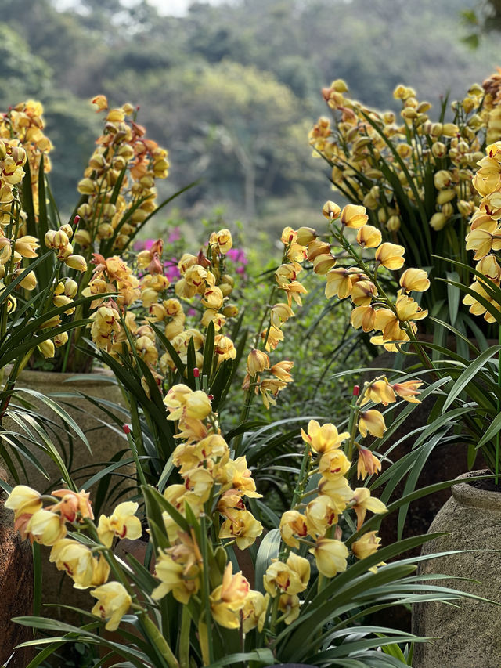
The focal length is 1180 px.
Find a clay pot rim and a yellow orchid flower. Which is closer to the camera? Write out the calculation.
Clay pot rim: pixel (65, 379), depth ≈ 276.7 cm
Yellow orchid flower: pixel (111, 603), depth ≈ 152.9 cm
Compare the depths: 152.9 < 276.7
Closer to the camera: yellow orchid flower
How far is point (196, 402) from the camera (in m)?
1.576
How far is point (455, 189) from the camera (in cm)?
284.4
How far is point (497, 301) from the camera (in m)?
2.053
